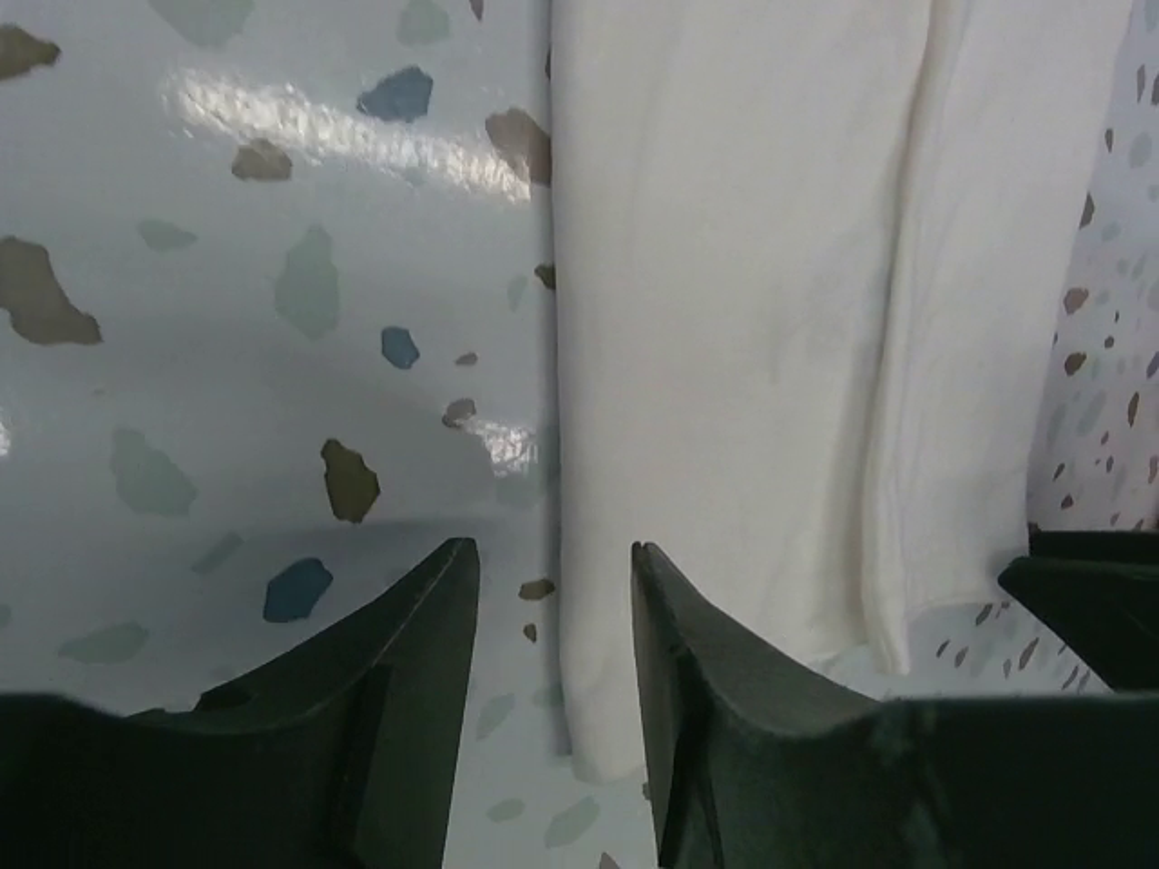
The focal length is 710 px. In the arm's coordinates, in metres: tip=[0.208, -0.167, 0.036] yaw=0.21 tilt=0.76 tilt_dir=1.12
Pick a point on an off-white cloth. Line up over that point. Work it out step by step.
Off-white cloth: at (747, 172)
Going straight down, the gripper lands at: (494, 512)
Error right in the image: about 0.075 m
Error up in the image: about 0.082 m
Image right, in the arm's axes = (cos(yaw), sin(yaw)) = (cos(0.21), sin(0.21)) = (0.978, 0.208)
Image up, in the arm's axes = (-sin(yaw), cos(yaw)) = (-0.208, 0.978)
Move = error right * image right + error up * image up = 0.075 * (0.978, 0.208) + 0.082 * (-0.208, 0.978) = (0.056, 0.096) m
Target = tip + move = (0.208, -0.167) + (0.056, 0.096) = (0.264, -0.071) m
Distance to move = sqrt(0.056^2 + 0.096^2) = 0.111 m
Lined up before the move (within 0.02 m)? 0.111 >= 0.02, so no
